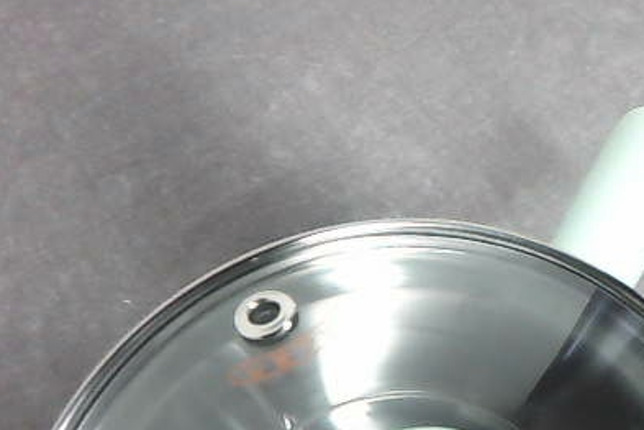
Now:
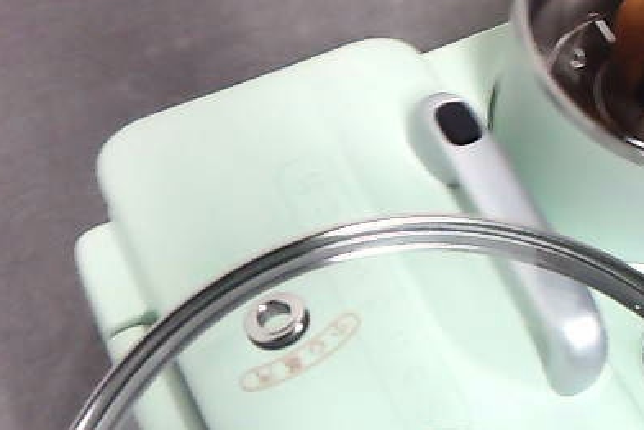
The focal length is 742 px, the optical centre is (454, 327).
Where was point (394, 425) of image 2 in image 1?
out of view
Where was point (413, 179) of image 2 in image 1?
out of view
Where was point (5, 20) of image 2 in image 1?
out of view
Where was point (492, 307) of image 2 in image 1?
out of view
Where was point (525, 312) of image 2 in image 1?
out of view
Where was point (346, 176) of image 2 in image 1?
out of view
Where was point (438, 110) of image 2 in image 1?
out of view
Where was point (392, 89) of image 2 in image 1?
out of view
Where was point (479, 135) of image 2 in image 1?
out of view
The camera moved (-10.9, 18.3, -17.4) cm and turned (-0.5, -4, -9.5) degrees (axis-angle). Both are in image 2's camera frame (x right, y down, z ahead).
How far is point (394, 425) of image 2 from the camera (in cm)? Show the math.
In image 1: out of view, so can't triangulate
Estimated depth ≈ 30.5 cm
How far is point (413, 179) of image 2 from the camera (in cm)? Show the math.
In image 1: out of view, so can't triangulate
Estimated depth ≈ 34.6 cm
